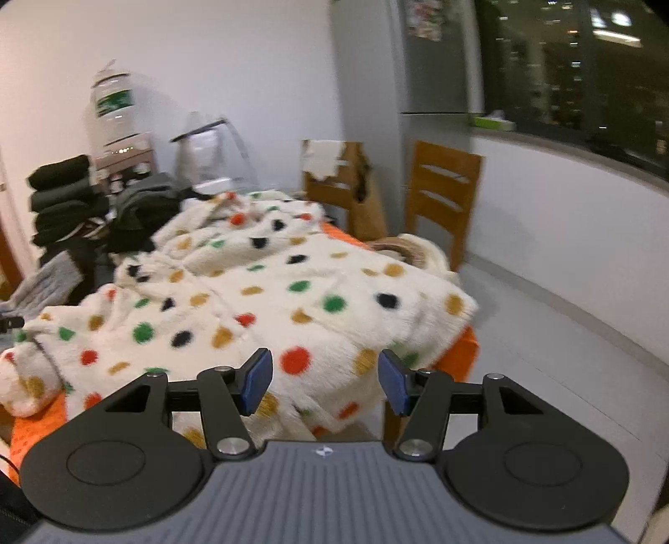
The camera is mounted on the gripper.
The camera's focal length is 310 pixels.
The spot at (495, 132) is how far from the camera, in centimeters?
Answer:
I'd estimate 142.9 cm.
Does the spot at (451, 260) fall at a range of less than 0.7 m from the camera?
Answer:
No
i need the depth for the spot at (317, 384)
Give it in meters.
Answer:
I'd say 0.383 m.
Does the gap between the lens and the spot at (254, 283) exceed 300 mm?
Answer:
Yes
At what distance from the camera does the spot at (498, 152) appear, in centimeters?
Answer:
Looks like 147.9 cm.
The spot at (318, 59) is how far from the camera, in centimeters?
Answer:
It's about 144.2 cm away.
